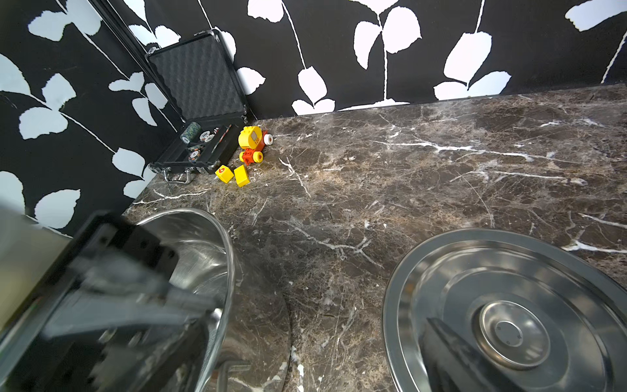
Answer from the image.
The straight-line distance between the gripper tips and the round steel lid at (530,305) is 288 millimetres.
